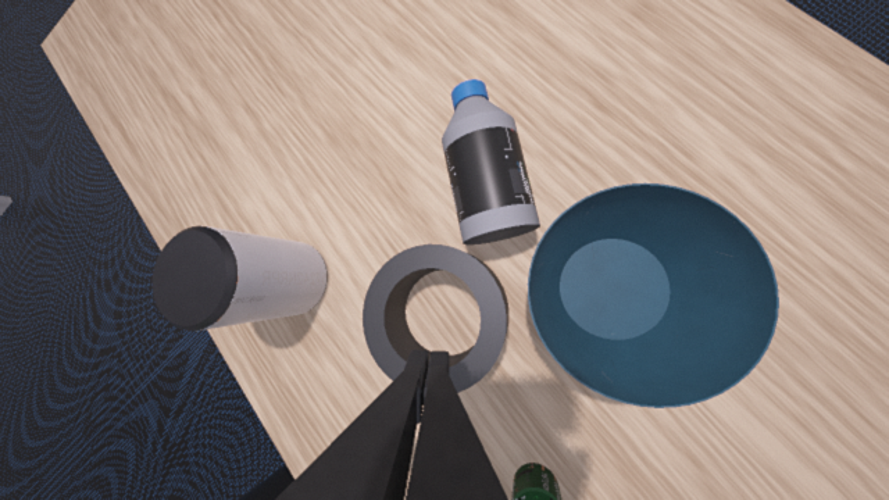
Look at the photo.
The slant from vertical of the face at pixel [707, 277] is 24°.
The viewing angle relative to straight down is 15°.
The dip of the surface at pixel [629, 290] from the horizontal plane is 0°.
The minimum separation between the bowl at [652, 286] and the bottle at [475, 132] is 14 mm.
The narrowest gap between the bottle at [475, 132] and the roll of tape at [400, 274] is 6 mm.
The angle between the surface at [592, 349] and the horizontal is 64°.
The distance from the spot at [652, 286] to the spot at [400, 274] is 195 mm.
